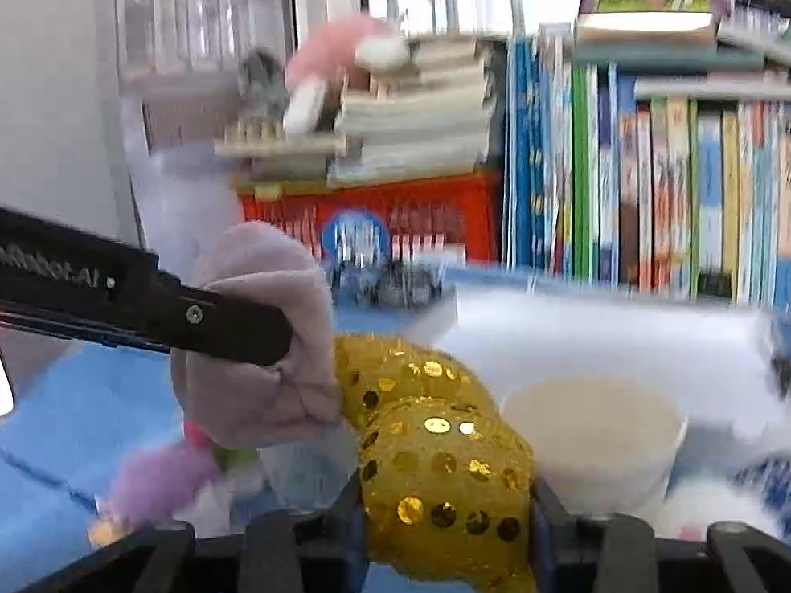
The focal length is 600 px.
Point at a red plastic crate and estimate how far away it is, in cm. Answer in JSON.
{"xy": [422, 216], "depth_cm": 70.5}
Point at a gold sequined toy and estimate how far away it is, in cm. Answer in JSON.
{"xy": [444, 470], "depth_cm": 11.6}
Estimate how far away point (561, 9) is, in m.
0.851
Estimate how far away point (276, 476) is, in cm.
28.5
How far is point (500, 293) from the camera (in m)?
0.581
